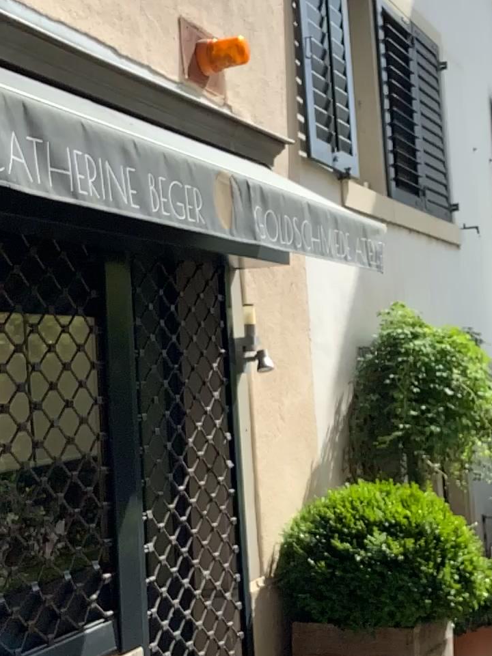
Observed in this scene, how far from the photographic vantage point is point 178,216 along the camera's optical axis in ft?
9.57

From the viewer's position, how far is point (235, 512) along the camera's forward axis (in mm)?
4728

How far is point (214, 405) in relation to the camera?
4.64 m

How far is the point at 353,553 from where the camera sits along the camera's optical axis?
4.56 meters

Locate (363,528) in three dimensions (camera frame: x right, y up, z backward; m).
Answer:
(0.52, -0.88, -4.76)

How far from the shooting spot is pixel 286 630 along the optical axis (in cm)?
473

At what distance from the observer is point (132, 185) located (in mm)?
2683

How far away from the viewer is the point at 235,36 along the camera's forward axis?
4.71 meters

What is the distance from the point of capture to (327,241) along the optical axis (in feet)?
12.6

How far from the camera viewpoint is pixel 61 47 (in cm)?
334
